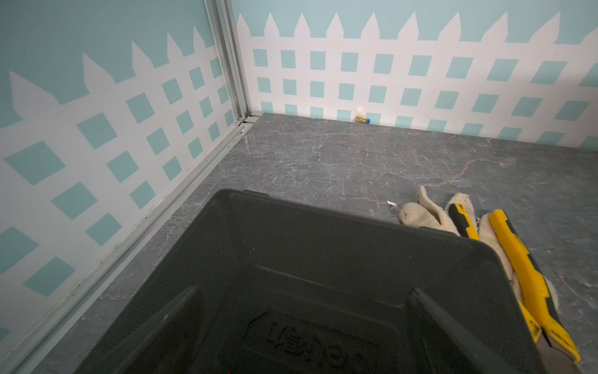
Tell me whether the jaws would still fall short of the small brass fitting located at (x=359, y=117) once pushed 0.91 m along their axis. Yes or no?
No
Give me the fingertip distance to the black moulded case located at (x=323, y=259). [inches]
Roughly 1.9 in
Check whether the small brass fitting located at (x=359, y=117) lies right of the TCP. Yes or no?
Yes
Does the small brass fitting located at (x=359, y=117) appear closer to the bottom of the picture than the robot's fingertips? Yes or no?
No
